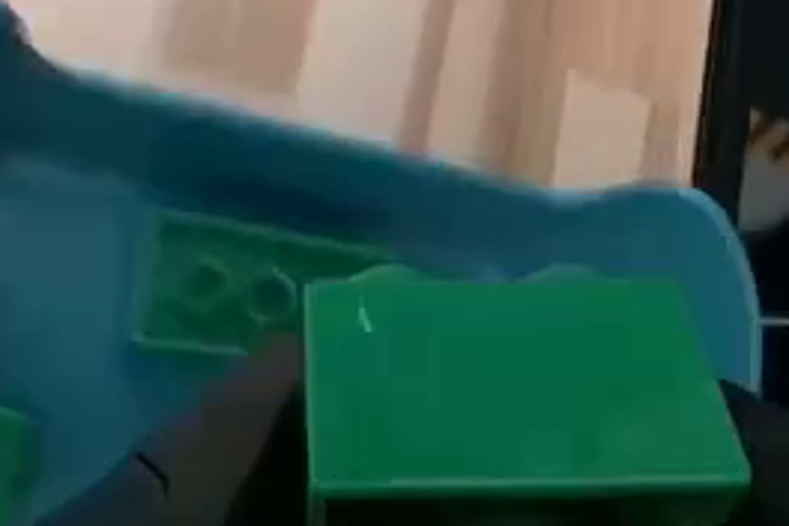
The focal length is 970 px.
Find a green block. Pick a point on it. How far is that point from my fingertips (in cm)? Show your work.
Where the fingertips would meet: pixel (442, 378), depth ≈ 11.0 cm
Green block: pixel (527, 449), depth ≈ 7.0 cm
Forward = object depth − fingertip depth = 7.0 − 11.0 = -4.0 cm
Right of the fingertips ≈ 0.2 cm
Down from the fingertips ≈ -0.2 cm
Distance = √(forward² + right² + down²) = √((-4.0)² + 0.2² + (-0.2)²) = 4.0 cm
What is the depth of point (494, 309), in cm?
7.9
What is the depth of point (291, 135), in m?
0.217
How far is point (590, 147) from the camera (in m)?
0.315
